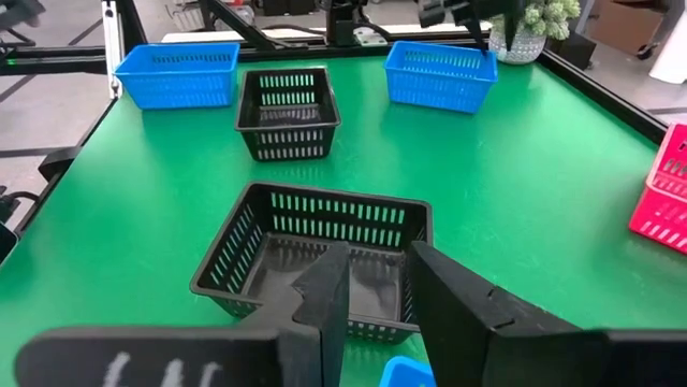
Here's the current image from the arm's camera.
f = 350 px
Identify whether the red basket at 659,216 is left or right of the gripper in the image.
right

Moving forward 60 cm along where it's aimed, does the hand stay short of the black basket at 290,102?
No

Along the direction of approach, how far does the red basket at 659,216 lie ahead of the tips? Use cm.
18.2

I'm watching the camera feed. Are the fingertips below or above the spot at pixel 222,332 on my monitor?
Above

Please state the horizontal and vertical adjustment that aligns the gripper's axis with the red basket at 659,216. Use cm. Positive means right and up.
(26.4, -6.7)

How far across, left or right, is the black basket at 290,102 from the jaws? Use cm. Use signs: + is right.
-8.9

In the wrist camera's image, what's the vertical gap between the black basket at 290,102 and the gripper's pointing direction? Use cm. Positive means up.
0.7

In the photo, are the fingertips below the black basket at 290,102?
Yes

